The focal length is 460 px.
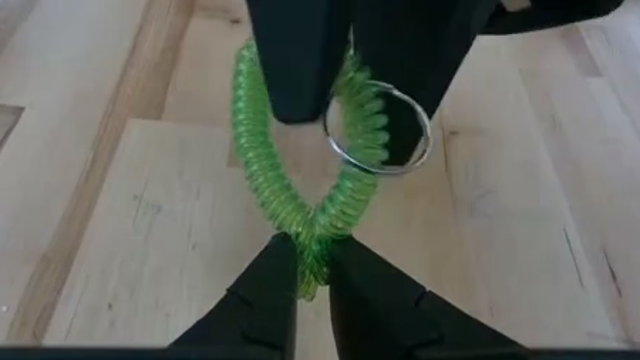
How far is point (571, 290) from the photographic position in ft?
0.544

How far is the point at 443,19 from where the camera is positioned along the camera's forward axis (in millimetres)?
111

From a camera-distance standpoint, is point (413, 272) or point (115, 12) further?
point (115, 12)

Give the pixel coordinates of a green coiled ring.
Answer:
(266, 168)

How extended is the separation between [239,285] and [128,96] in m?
0.143

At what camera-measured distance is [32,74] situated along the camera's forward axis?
19.0 cm

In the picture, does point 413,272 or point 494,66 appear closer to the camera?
point 413,272

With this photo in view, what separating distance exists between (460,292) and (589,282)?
0.047 meters

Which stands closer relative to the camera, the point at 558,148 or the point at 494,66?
the point at 558,148

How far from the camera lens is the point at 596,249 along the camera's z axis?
177 mm

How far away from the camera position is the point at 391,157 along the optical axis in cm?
10.6

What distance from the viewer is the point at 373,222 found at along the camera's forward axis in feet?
0.560

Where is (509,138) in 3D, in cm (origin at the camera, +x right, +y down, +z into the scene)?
(8.0, -1.8, 20.5)

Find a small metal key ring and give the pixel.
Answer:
(383, 130)

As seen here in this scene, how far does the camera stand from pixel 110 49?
0.206 m

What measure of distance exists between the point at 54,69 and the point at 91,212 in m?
0.082

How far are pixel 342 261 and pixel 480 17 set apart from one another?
0.070m

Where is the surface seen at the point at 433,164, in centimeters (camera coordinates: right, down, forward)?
(4.5, -0.6, 19.1)

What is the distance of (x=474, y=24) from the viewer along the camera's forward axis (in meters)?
0.115
